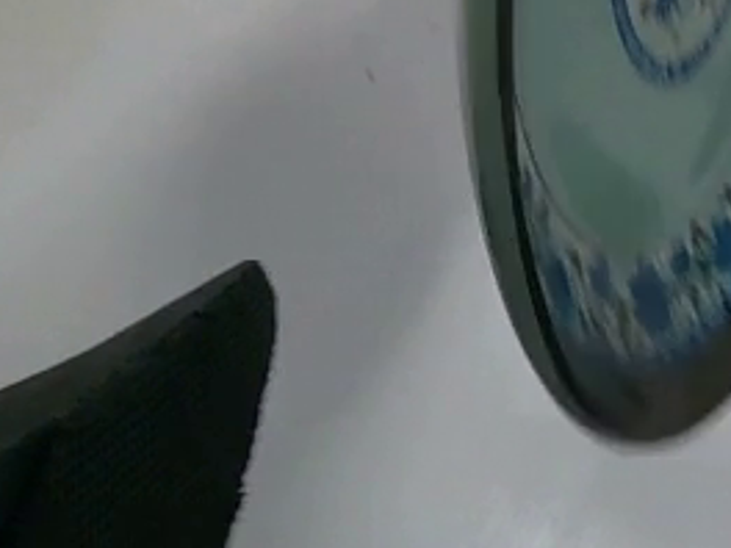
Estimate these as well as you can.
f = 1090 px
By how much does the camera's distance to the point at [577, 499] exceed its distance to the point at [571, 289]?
approx. 35 centimetres
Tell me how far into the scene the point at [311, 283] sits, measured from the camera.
approx. 47 centimetres
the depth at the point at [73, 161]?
approx. 45 centimetres
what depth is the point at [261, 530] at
approx. 44 centimetres
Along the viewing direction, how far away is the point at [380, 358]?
approx. 47 centimetres
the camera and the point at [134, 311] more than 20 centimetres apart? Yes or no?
yes
